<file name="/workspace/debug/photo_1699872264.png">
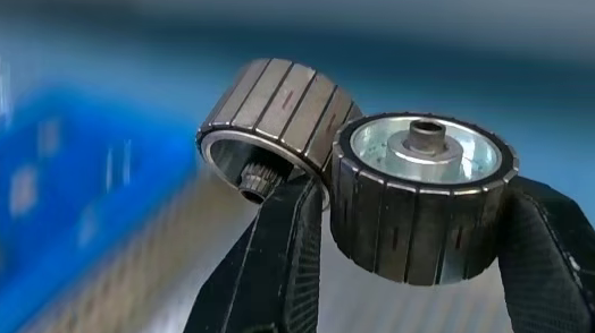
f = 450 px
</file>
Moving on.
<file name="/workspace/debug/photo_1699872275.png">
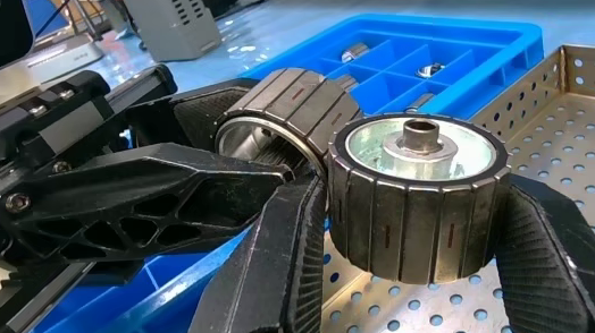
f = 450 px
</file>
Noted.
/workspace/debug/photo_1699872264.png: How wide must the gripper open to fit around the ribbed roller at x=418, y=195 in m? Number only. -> 0.032
